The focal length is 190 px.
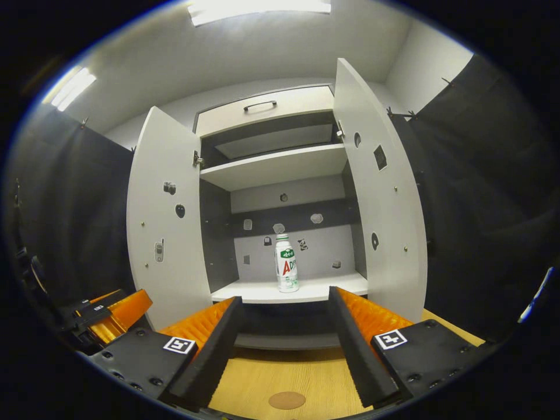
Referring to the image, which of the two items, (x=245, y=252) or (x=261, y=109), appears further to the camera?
(x=245, y=252)

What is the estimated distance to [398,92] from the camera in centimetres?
137.0

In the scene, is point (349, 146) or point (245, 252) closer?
point (349, 146)

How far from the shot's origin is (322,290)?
1.629 ft

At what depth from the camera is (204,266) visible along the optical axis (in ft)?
1.711

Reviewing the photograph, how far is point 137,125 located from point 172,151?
249.7 centimetres

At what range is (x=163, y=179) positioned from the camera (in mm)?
385

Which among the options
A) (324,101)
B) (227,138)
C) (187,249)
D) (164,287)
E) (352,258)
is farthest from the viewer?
(352,258)

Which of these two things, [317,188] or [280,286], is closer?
[280,286]

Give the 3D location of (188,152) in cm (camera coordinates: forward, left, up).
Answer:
(50.5, 28.5, 20.4)

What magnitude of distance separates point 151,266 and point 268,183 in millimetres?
591

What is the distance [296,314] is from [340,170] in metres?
0.720

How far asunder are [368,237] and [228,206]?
602mm

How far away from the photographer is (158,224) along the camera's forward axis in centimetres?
35.4

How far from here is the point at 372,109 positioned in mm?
245

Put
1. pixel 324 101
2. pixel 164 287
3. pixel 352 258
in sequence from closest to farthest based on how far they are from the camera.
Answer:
pixel 164 287 < pixel 324 101 < pixel 352 258

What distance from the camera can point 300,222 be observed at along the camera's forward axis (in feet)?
2.568

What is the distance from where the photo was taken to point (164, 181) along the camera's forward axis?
0.390m

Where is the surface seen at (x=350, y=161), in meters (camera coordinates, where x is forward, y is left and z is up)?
(0.477, -0.197, 0.153)

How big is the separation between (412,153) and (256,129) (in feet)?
3.101

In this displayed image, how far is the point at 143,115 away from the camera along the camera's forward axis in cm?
180.5

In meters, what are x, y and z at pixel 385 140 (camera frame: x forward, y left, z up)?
(0.239, -0.164, 0.125)

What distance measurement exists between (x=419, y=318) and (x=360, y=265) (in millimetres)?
465
